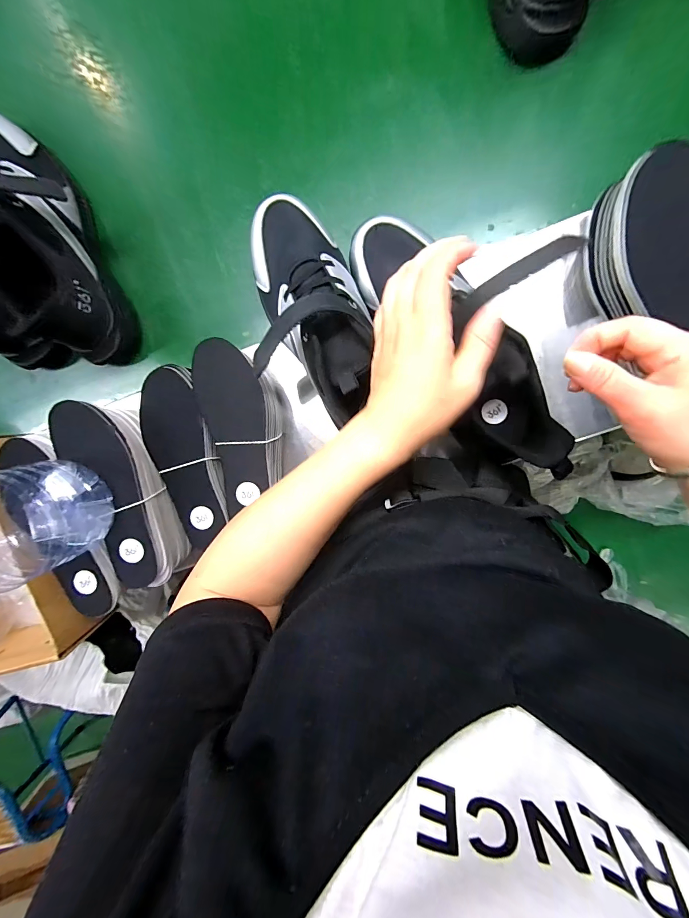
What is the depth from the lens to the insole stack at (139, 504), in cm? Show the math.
Edge pixels: (69, 400), (162, 585)
Actual span across the view ≈ 23.2 cm
Apparent span = √((162 − 69)² + (585 − 400)²) = 207 px
Focal length ≈ 350 px
Depth = focal length × actual span ÷ apparent span = 350 × 23.2 ÷ 207 = 39.2 cm
